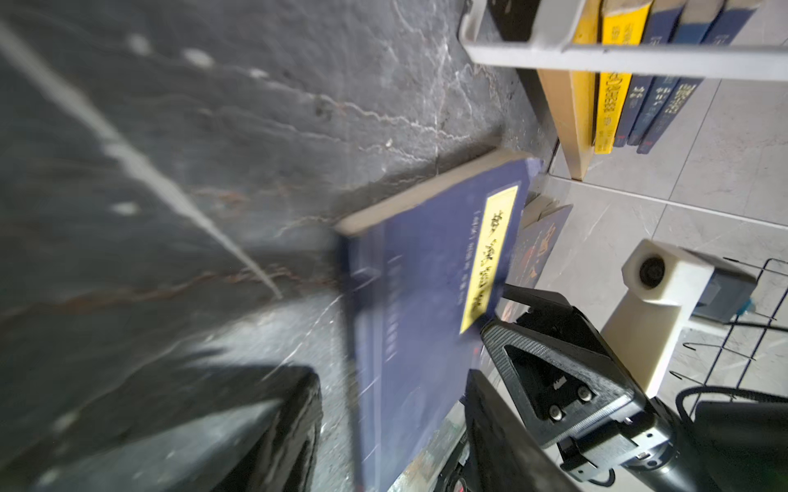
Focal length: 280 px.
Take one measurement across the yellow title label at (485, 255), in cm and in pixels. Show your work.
True size ≈ 8.6 cm
Edges: (466, 329), (503, 190)
Size in the image = sqrt((503 - 466)^2 + (329 - 190)^2) = 144 px
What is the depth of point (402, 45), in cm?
7.9
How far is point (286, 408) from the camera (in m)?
0.08
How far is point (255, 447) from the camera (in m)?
0.07
